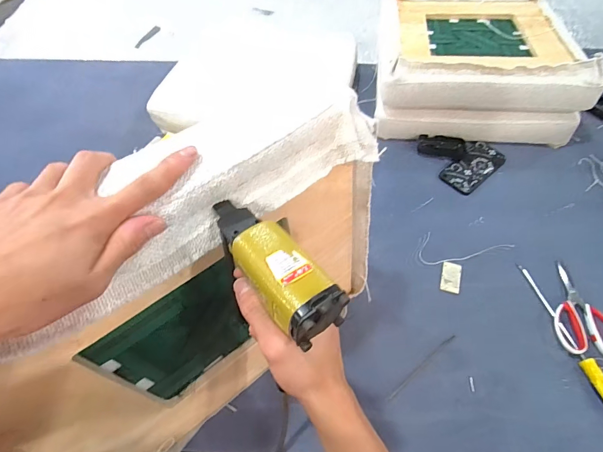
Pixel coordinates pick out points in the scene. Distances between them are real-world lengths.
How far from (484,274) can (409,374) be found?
0.249 metres

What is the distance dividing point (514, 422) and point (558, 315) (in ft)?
0.674

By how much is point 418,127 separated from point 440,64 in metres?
0.142

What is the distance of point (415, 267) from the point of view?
27.46 inches

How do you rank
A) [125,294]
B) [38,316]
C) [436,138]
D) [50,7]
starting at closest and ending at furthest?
1. [38,316]
2. [125,294]
3. [436,138]
4. [50,7]

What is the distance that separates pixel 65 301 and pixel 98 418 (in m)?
0.240

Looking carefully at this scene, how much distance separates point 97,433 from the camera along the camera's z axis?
1.331 ft

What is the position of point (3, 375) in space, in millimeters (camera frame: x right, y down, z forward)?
(-231, 116, 285)

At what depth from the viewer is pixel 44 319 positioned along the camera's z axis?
221 mm

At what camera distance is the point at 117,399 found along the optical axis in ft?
1.290

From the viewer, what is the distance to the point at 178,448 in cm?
54.2

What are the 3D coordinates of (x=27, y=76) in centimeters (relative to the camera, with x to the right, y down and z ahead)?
(-86.7, -47.6, 115.5)

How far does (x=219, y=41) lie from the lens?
1447 mm

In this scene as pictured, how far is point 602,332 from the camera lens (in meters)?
0.601

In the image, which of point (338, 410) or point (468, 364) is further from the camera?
point (468, 364)

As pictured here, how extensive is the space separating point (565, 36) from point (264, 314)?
1030 millimetres

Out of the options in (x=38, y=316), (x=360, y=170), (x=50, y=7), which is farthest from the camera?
(x=50, y=7)

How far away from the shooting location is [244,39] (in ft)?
4.792

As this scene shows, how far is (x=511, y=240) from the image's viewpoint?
2.387 ft

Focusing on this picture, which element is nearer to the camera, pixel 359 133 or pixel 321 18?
pixel 359 133

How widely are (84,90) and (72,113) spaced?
0.320 ft

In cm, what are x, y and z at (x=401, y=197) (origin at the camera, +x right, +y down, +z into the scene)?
(22.1, -6.3, 78.1)

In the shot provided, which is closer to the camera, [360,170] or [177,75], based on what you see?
[360,170]
